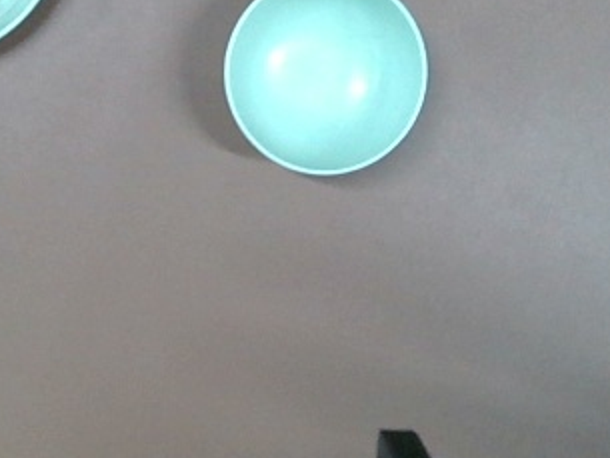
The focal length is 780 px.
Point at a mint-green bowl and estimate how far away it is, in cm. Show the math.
Pixel: (327, 59)
Opposite edges: (254, 144), (398, 0)
Size in the image = √((398 - 254)² + (144 - 0)²) = 204 px
Actual size ≈ 13.7 cm
Distance = focal length · actual size / size in the image = 780 · 13.7 / 204 = 52.4 cm
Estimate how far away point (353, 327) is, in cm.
58.5
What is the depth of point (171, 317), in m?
0.582
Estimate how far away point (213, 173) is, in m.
0.574
